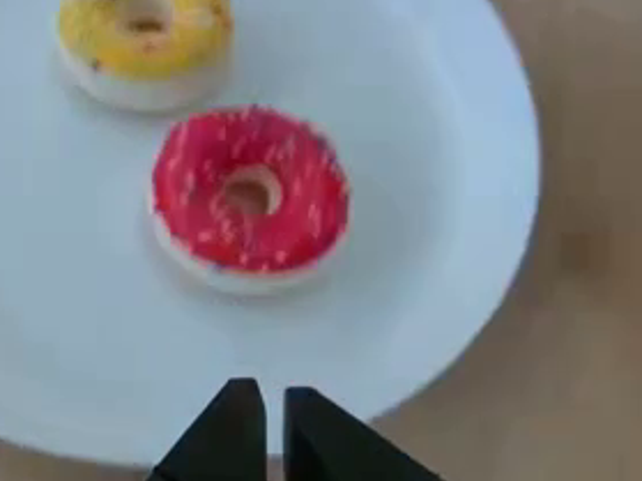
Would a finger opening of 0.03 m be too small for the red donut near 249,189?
yes
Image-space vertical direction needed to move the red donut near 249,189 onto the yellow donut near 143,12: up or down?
up
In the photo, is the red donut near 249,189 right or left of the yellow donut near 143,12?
right
